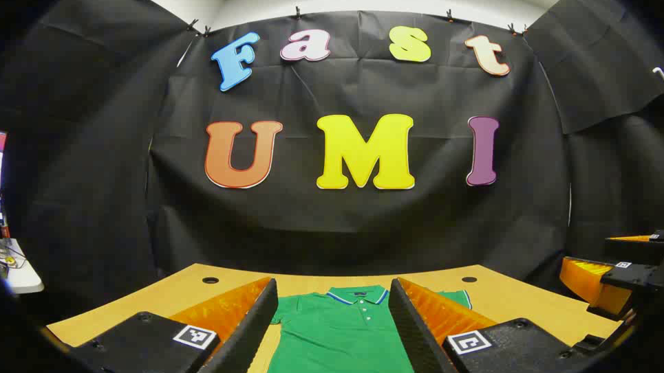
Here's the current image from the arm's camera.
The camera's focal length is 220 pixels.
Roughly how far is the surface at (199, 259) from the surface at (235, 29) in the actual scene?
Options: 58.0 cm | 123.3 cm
123.3 cm

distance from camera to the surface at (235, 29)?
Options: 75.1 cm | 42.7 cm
75.1 cm

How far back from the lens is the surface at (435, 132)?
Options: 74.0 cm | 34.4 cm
74.0 cm

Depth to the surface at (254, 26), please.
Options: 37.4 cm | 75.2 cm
75.2 cm

